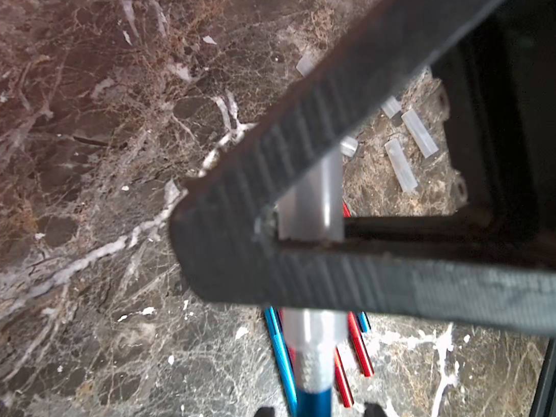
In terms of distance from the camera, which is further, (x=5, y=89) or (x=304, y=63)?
(x=304, y=63)

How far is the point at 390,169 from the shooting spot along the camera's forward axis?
0.274 metres

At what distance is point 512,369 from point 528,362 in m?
0.022

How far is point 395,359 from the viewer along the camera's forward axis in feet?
0.791

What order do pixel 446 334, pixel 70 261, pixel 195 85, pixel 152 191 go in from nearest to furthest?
1. pixel 70 261
2. pixel 152 191
3. pixel 195 85
4. pixel 446 334

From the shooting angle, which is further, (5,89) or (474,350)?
(474,350)

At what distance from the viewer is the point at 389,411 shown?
23.1 cm

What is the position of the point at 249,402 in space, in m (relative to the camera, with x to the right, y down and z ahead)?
(-0.017, 0.111, 0.207)

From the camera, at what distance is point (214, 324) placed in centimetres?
21.1

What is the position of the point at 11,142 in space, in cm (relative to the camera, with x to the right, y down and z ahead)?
(-13.9, -3.2, 20.1)

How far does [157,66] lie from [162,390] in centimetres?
18.4

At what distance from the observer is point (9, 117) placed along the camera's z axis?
8.01 inches

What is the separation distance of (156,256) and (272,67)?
14.9 centimetres

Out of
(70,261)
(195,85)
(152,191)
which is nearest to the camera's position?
(70,261)

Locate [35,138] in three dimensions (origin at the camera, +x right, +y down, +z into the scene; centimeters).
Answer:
(-13.0, -3.5, 20.5)

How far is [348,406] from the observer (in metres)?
0.220

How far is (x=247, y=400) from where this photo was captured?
0.207 meters

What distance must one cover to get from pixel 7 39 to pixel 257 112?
140mm

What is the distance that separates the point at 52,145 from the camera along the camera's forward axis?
207 mm

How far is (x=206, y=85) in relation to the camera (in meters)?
0.241

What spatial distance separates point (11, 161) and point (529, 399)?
16.18 inches

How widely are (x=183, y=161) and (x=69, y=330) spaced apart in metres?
0.106

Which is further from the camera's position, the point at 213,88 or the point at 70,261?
the point at 213,88
